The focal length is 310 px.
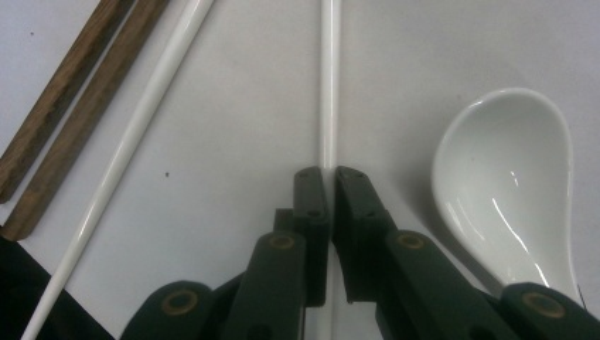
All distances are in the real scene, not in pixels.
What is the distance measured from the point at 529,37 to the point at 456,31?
25mm

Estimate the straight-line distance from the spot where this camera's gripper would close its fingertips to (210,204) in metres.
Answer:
0.042

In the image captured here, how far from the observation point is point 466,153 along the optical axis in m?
0.107

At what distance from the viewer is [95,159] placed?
0.376 feet

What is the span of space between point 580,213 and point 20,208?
0.662ft

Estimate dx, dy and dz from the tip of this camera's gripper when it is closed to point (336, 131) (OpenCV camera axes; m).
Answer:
(0.004, -0.020, -0.003)

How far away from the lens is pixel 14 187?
11.6cm

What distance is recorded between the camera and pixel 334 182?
0.329 ft

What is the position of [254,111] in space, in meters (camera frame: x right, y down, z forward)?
(-0.016, -0.021, 0.110)

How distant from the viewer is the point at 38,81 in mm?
114

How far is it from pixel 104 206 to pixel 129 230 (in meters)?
0.013

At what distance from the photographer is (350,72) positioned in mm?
108

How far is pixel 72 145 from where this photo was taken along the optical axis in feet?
0.368

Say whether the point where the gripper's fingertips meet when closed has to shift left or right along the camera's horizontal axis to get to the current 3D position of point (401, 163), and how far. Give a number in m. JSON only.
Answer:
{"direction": "right", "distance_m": 0.027}

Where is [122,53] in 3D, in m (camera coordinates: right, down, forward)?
(-0.063, -0.042, 0.109)

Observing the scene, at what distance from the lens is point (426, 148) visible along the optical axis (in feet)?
0.354

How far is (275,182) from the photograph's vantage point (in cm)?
11.2

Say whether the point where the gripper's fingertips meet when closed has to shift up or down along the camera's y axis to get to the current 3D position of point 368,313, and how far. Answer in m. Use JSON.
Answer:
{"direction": "down", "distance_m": 0.046}

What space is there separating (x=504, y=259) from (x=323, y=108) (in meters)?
0.084

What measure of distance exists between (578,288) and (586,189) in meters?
0.035

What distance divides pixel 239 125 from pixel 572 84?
0.115 metres

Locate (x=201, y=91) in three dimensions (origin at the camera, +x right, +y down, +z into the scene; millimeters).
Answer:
(-35, -28, 111)
